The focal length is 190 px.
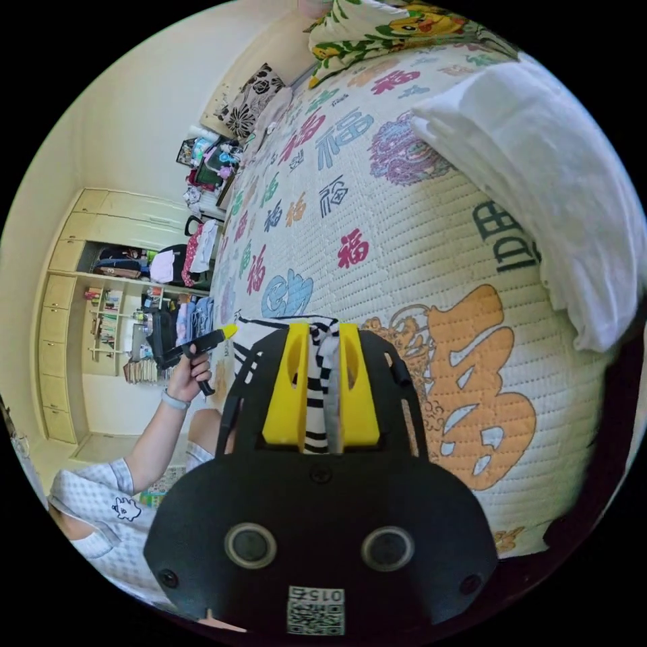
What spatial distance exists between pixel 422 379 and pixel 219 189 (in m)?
2.30

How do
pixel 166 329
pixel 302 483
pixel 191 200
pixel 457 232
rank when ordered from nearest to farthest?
pixel 302 483
pixel 457 232
pixel 166 329
pixel 191 200

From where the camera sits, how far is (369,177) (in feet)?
0.61

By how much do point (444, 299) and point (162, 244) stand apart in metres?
2.87

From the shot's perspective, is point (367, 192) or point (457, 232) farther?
point (367, 192)

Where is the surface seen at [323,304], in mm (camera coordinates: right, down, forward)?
(2, -29, 227)

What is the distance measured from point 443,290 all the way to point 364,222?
0.386ft

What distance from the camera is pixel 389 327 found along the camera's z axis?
0.16 metres

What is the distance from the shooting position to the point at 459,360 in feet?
0.37

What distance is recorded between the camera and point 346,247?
0.21 m

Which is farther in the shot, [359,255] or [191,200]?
[191,200]

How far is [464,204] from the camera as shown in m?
0.11

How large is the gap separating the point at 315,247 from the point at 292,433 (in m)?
0.24

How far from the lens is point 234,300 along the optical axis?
0.51 m

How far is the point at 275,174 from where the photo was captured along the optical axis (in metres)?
0.42

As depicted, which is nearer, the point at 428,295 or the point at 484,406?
the point at 484,406

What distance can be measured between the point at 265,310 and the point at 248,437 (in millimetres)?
308

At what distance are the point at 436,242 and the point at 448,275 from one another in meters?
0.03

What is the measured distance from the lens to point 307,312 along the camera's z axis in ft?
0.81

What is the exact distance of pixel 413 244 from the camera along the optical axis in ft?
0.48

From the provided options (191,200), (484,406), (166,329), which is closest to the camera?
(484,406)

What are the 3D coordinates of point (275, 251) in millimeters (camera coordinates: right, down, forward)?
(-89, -145, 338)

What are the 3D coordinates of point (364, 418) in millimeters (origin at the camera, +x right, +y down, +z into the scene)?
(16, 33, 65)
